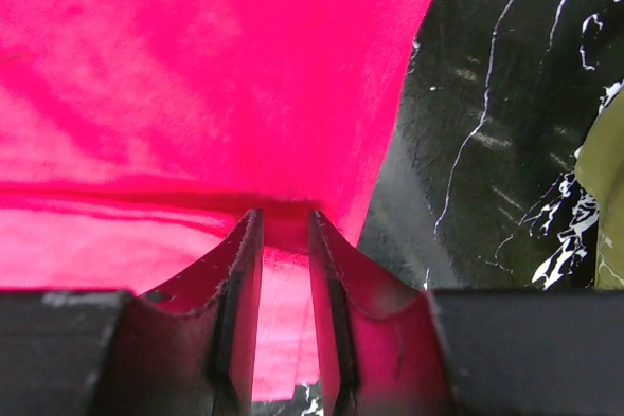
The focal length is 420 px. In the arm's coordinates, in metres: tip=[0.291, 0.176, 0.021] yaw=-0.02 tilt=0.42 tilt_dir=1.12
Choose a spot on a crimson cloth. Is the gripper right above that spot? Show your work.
Crimson cloth: pixel (163, 71)
Going straight down, the gripper lands at: (281, 211)
Offset right in the image ≈ -0.034 m
Offset up in the image ≈ 0.054 m
Image right, in the arm's axes = (cos(yaw), sin(yaw)) = (cos(-0.02), sin(-0.02)) = (1.000, -0.020)
Image up, in the arm's axes = (-sin(yaw), cos(yaw)) = (0.020, 1.000)
Move = offset right · image right + offset up · image up = -0.034 · (1.000, -0.020) + 0.054 · (0.020, 1.000) = (-0.033, 0.055) m
Target = tip + move = (0.291, 0.176) + (-0.033, 0.055) = (0.258, 0.231) m
Length of the move = √((-0.033)² + 0.055²) = 0.064 m
Lined up (within 0.02 m)? 0.064 ≥ 0.02, so no
